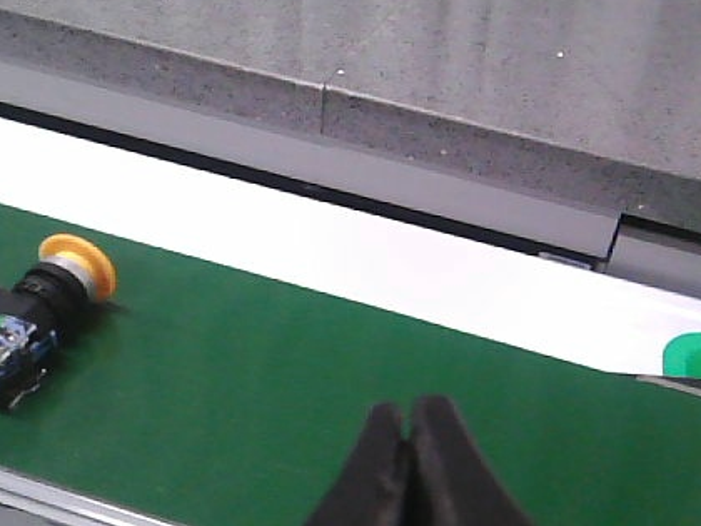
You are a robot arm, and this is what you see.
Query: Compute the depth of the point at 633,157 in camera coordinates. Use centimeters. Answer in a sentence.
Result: The camera depth at the point at 633,157 is 53.2 centimetres.
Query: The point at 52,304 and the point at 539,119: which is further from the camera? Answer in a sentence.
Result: For the point at 52,304 versus the point at 539,119, the deeper object is the point at 539,119.
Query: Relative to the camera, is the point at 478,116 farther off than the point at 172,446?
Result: Yes
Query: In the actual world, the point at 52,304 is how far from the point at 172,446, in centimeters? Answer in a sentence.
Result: The distance of the point at 52,304 from the point at 172,446 is about 8.5 centimetres.
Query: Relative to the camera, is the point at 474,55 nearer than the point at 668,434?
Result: No
